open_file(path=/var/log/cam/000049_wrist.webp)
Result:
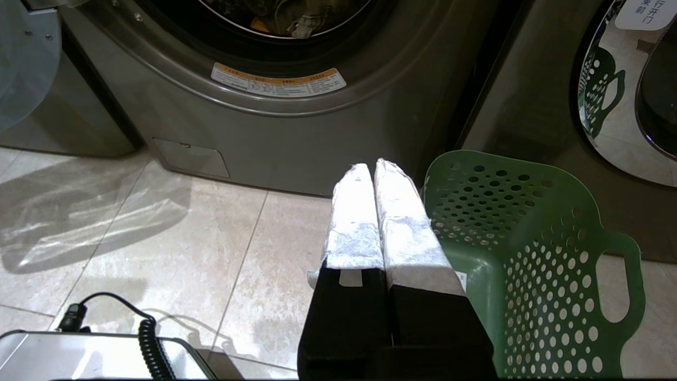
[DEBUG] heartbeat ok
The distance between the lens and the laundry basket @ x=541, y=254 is 68 centimetres.
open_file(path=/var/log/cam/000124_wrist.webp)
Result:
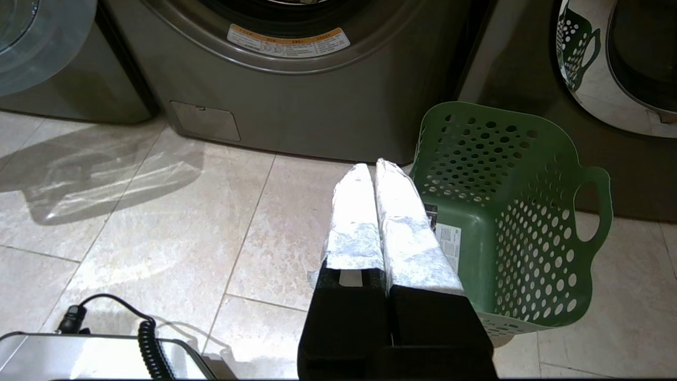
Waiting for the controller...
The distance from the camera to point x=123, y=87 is 90 centimetres.
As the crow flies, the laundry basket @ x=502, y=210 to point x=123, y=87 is 98 centimetres.
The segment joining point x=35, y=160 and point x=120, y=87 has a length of 32 centimetres.
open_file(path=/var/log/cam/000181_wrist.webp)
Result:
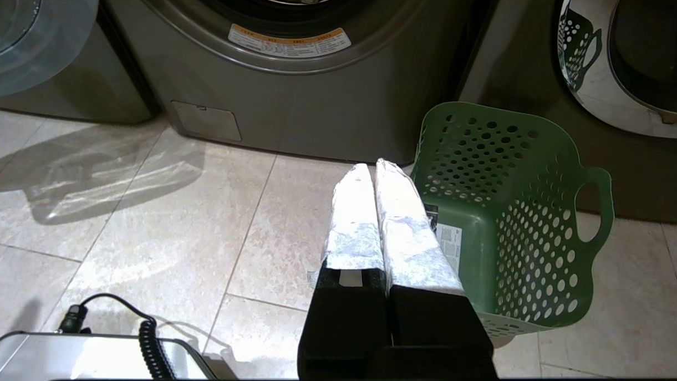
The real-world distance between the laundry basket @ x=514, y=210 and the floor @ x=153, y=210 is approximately 86 centimetres.
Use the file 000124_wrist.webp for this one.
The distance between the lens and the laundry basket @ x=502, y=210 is 84 centimetres.
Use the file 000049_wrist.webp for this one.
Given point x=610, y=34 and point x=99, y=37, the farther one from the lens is point x=99, y=37.
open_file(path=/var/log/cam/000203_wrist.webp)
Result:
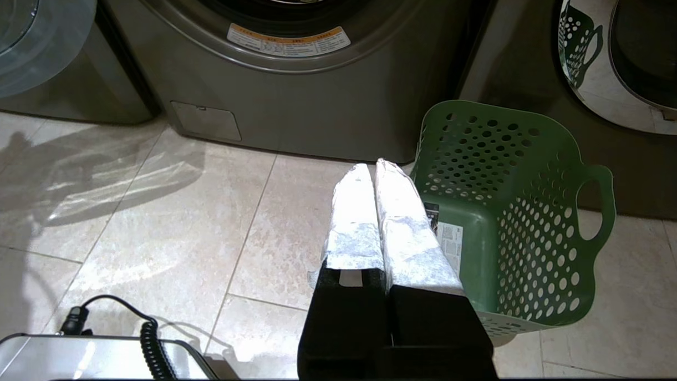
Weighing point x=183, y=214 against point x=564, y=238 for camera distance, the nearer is point x=564, y=238.
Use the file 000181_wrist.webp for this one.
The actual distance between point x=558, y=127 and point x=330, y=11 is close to 48 centimetres.
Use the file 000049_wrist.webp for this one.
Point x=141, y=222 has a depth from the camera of 87 centimetres.
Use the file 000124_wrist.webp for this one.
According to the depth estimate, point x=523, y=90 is 66 centimetres from the camera.
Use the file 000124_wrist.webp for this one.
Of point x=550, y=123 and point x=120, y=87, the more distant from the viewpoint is point x=120, y=87.
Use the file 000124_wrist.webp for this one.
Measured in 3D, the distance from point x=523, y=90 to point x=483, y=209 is 32 centimetres.
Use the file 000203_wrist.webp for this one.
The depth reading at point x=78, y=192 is 91 centimetres.
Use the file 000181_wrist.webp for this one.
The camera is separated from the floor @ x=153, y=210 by 89 centimetres.
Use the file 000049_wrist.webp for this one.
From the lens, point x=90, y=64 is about 72 centimetres away.
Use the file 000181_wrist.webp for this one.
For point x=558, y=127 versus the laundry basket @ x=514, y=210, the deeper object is the laundry basket @ x=514, y=210.
